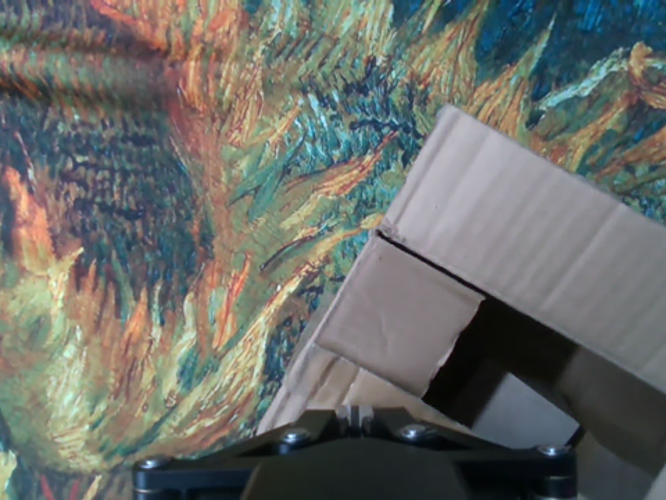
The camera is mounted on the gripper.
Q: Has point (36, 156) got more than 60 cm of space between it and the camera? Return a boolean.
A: False
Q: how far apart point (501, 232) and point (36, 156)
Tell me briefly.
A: 31.6 cm or so.
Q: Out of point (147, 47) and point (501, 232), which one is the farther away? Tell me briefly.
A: Point (147, 47), by depth.
